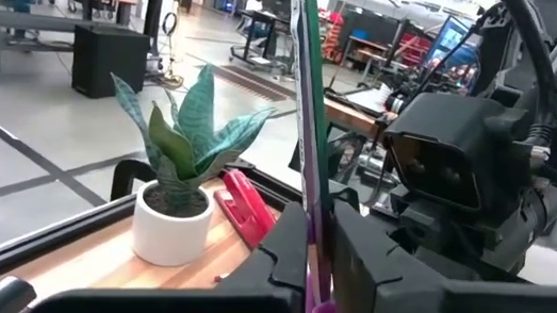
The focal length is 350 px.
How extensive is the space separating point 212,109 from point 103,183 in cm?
182.4

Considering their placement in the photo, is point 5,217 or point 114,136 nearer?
point 5,217

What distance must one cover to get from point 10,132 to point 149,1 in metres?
2.333

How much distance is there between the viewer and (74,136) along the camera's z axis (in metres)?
2.445

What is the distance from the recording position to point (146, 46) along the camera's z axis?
3408 millimetres

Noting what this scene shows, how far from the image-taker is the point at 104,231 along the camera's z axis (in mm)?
471

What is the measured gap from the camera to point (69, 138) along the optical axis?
239.5 centimetres

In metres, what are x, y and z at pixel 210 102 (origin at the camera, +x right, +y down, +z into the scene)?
(-0.094, -0.075, 0.483)

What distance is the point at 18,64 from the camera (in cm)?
335.9

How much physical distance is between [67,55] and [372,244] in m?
4.376

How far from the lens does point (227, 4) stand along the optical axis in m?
5.826

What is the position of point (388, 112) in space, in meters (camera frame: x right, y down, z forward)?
(0.498, -0.200, 1.552)

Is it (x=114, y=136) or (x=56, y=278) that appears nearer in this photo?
(x=56, y=278)

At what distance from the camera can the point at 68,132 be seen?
97.07 inches

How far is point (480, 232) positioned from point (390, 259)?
156 mm

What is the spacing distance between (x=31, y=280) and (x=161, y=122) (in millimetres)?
222

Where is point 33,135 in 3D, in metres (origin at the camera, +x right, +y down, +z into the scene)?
(-1.613, -0.137, 2.302)

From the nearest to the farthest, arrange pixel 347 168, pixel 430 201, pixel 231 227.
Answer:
pixel 430 201, pixel 231 227, pixel 347 168

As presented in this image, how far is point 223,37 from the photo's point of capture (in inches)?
234.67

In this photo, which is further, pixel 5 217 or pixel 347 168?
pixel 347 168

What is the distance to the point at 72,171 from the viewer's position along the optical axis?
2.062 m

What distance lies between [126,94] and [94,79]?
3.042 meters

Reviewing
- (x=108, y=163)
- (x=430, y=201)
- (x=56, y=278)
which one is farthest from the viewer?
(x=108, y=163)
